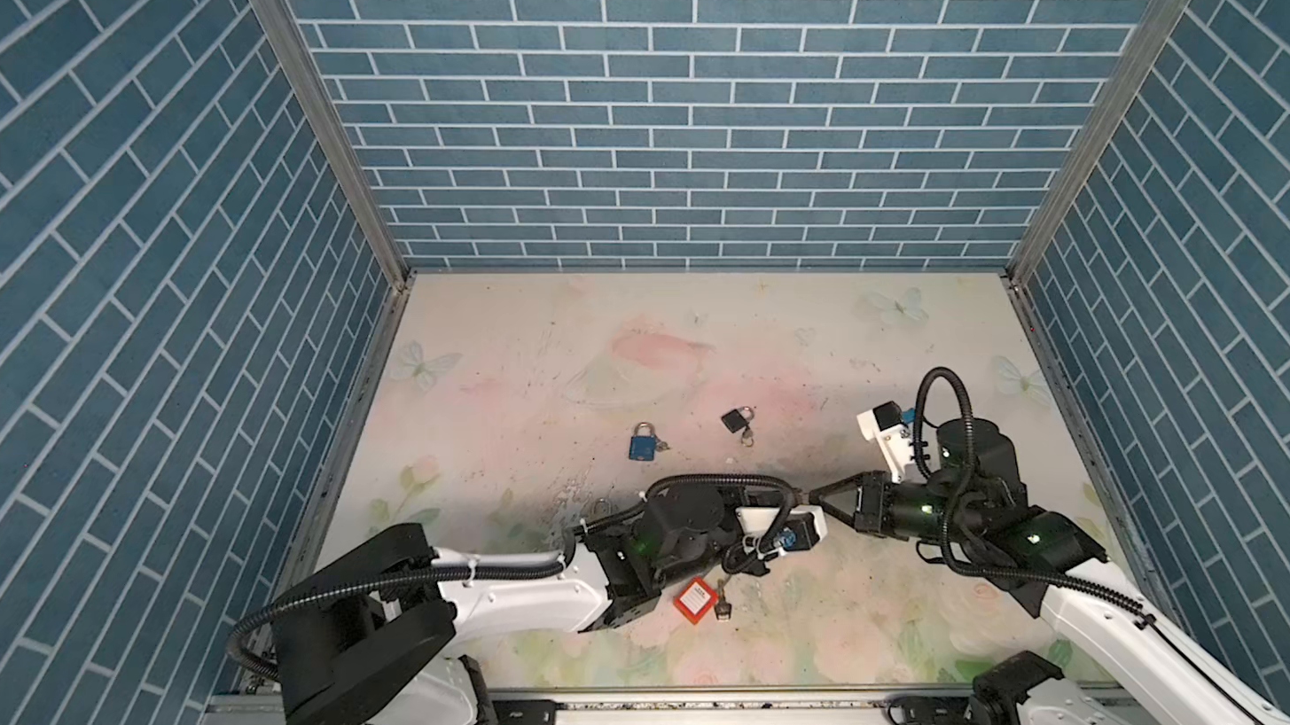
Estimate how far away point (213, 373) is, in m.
0.780
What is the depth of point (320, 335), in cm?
102.0
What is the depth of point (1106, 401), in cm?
103.5
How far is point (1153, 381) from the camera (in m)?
0.929
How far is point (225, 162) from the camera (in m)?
0.805
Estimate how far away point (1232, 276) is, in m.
0.791
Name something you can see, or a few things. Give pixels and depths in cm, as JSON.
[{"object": "black padlock", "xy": [735, 420], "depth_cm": 102.3}, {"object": "red padlock", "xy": [696, 600], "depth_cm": 83.9}, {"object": "blue padlock", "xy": [642, 445], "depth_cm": 99.2}]
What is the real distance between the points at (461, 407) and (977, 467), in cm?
77.2
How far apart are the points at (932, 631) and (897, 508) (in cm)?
26.5
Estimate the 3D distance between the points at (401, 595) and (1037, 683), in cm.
60.5
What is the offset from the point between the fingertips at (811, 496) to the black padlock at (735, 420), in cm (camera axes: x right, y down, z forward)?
-6.9, -5.3, 25.9
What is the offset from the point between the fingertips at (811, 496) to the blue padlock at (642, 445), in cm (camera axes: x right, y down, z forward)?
-21.3, -2.0, 22.8
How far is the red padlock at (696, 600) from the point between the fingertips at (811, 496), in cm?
21.6
